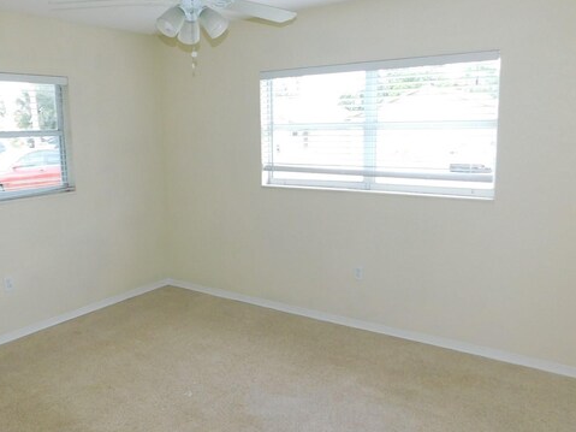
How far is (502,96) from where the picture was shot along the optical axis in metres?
3.18

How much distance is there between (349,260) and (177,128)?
207 centimetres

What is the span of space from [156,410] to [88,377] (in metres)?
0.64

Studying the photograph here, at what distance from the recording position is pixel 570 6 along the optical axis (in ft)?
9.59

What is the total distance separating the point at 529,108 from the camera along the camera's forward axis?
10.2 feet

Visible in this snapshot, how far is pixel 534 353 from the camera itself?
131 inches

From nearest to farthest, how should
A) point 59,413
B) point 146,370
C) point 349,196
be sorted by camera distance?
point 59,413 → point 146,370 → point 349,196

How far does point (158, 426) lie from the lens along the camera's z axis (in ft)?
8.61

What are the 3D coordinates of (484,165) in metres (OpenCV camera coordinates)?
(1.28, -0.33, 3.37)

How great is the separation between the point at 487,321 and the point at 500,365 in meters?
0.28

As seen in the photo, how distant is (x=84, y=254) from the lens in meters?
4.16

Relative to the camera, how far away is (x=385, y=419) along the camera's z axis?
9.02 ft

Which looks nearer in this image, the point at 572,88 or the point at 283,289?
the point at 572,88

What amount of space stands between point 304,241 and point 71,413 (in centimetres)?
214

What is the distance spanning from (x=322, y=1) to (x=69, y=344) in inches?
122

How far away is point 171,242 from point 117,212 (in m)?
0.70

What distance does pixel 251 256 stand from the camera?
173 inches

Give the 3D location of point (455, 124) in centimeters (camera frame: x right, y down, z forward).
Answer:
(111, -61, 339)

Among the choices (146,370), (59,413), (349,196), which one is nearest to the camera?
(59,413)

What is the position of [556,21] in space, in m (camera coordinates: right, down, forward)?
(1.54, -1.12, 2.97)

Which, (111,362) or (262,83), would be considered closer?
(111,362)

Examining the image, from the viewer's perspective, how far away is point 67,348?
351 cm

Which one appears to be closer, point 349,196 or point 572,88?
point 572,88
